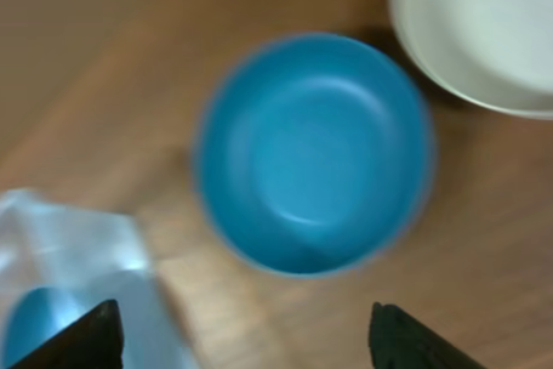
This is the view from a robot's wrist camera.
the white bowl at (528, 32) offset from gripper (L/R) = Right 8 inches
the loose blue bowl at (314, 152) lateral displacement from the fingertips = Right 2 inches
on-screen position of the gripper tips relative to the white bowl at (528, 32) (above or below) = Below
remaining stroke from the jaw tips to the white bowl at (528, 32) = 10 inches
